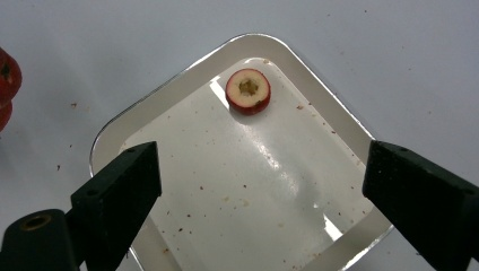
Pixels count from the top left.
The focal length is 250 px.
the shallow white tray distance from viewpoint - 6.0 inches
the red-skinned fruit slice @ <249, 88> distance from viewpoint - 6.2 inches
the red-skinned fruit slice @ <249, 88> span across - 1.1 inches
